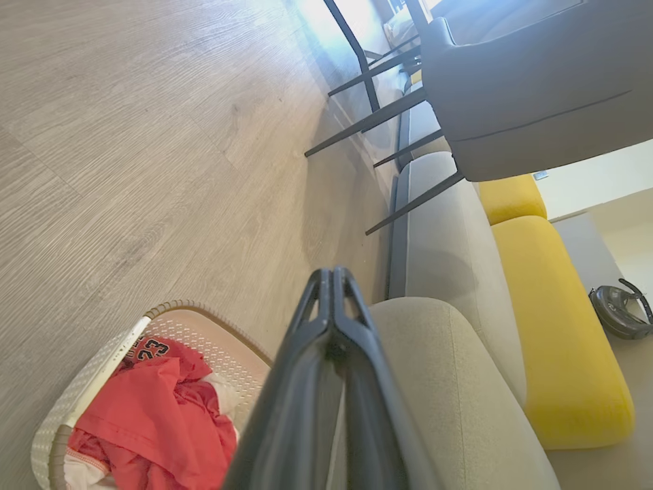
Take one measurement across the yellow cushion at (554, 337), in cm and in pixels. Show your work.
Physical size ≈ 116.5 cm
Opposite edges: (515, 218), (591, 447)
Size in the image = √((591 - 515)² + (447 - 218)²) = 241 px
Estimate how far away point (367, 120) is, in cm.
102.4
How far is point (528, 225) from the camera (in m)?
1.887
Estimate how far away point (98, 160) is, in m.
0.510
